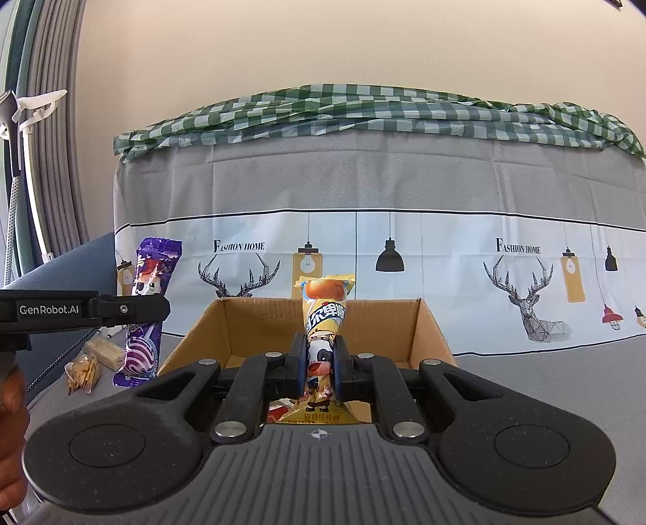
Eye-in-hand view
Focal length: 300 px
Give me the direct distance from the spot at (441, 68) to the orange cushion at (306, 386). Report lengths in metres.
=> Not in this picture.
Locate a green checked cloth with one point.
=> (363, 109)
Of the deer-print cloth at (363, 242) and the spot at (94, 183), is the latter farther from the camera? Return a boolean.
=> True
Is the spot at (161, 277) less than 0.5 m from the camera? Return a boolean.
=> True
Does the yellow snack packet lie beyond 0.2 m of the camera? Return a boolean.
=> False
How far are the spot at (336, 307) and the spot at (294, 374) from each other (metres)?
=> 0.064 m.
